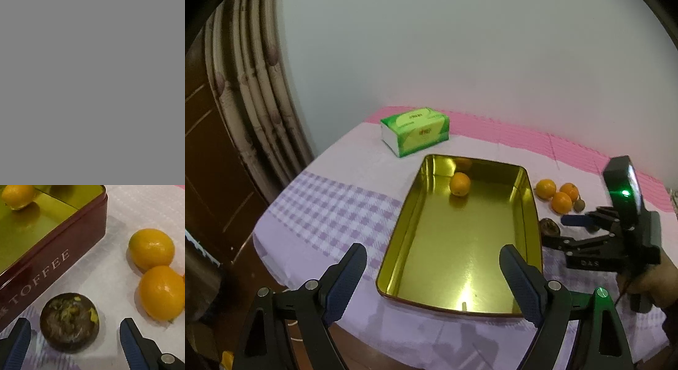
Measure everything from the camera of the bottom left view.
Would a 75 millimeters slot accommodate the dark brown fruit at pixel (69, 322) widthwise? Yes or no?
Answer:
Yes.
